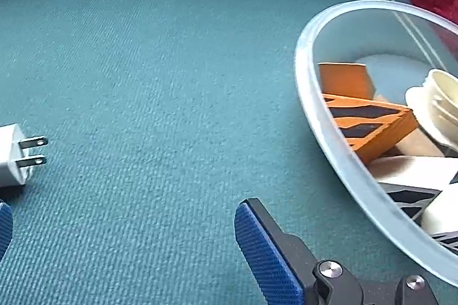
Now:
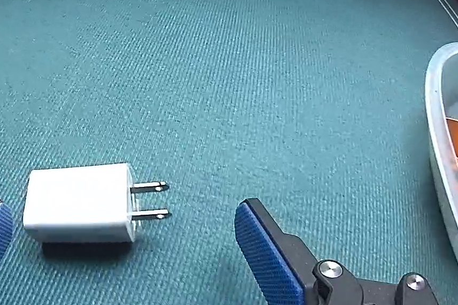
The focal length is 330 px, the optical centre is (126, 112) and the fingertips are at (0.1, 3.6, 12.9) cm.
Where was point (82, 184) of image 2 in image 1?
out of view
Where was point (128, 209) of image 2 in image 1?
[14, 156]
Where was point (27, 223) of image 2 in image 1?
out of view
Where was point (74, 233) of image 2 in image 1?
out of view
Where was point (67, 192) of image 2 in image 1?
out of view
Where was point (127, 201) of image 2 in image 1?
[14, 151]
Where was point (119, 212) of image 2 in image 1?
[4, 157]
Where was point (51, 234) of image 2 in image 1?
out of view
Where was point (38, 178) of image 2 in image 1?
out of view
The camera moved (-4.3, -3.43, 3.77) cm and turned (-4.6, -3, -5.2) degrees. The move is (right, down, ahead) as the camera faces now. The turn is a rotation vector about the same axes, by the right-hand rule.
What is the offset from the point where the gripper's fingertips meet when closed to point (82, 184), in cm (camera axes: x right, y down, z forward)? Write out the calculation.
In image 1: out of view, so can't triangulate
Depth ~ 12.9 cm
Right of the camera = (x - centre x) * depth / focal length = (82 - 126) * 12.9 / 330 = -1.7 cm
Down from the camera = (y - centre y) * depth / focal length = (184 - 112) * 12.9 / 330 = 2.8 cm
From the fingertips = (right, down, depth) - fingertips = (-1.7, 2.8, 12.9) - (0.1, 3.6, 12.9) = (-1.8, -0.8, 0.0) cm
Between the fingers? yes
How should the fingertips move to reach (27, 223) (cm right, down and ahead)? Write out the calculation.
In image 1: out of view, so can't triangulate
Depth ~ 12.2 cm
Right of the camera ~ -4.0 cm
Down from the camera ~ 4.4 cm
From the fingertips = (right, down, depth) - fingertips = (-4.0, 4.4, 12.2) - (0.1, 3.6, 12.9) = (-4.1, 0.8, -0.7) cm
Between the fingers? maybe
